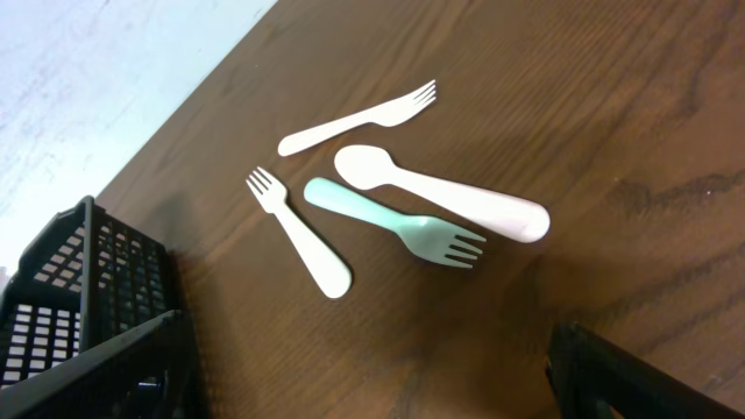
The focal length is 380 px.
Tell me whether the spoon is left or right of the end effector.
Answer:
right
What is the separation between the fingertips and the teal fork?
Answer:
15.8 cm
